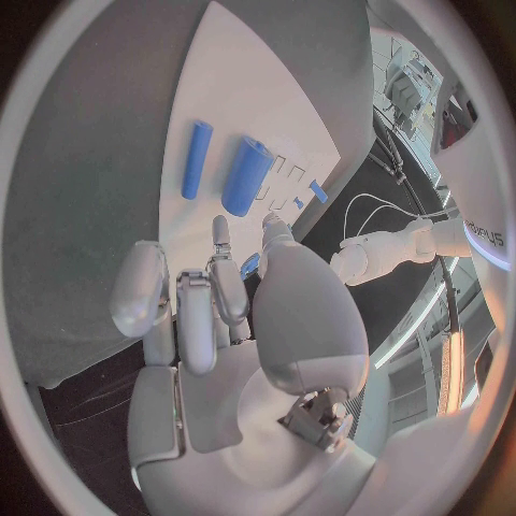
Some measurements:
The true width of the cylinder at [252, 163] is 30 mm.
